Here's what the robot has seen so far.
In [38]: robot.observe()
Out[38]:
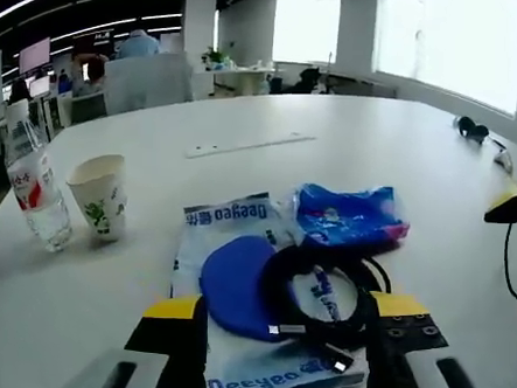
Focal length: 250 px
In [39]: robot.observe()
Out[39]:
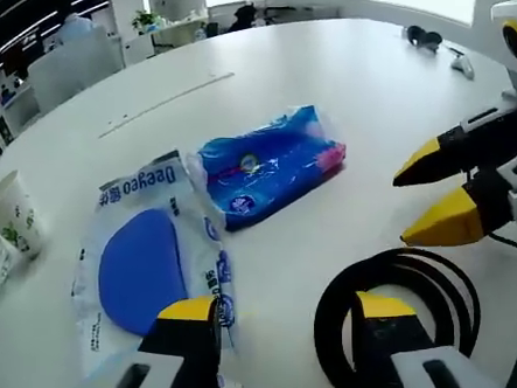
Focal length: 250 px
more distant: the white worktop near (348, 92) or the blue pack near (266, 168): white worktop
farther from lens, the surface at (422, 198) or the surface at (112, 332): surface at (422, 198)
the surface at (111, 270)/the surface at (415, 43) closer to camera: surface at (111, 270)
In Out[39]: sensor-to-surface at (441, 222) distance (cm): 10.1
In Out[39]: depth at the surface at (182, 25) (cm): 259.0
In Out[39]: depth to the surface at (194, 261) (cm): 17.2
